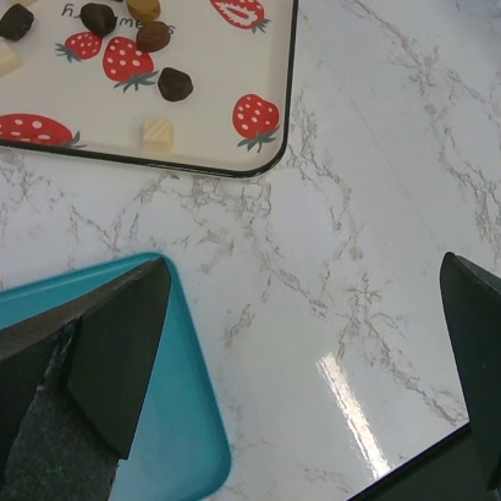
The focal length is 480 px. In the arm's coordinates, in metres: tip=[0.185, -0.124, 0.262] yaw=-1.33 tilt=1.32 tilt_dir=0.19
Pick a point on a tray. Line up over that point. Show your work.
Tray: pixel (236, 58)
Spot straight below the gripper: (239, 368)
Offset right in the image ≈ -0.020 m
Offset up in the image ≈ 0.299 m
Image right, in the arm's axes = (cos(yaw), sin(yaw)) = (cos(-1.33), sin(-1.33)) = (0.238, -0.971)
Image up, in the arm's axes = (-sin(yaw), cos(yaw)) = (0.971, 0.238)
Move = offset right * image right + offset up * image up = -0.020 * (0.238, -0.971) + 0.299 * (0.971, 0.238) = (0.286, 0.091) m
Target = tip + move = (0.185, -0.124) + (0.286, 0.091) = (0.471, -0.033) m
Distance to move = sqrt(0.286^2 + 0.091^2) = 0.300 m
Already lined up (within 0.02 m)? 0.300 >= 0.02, so no
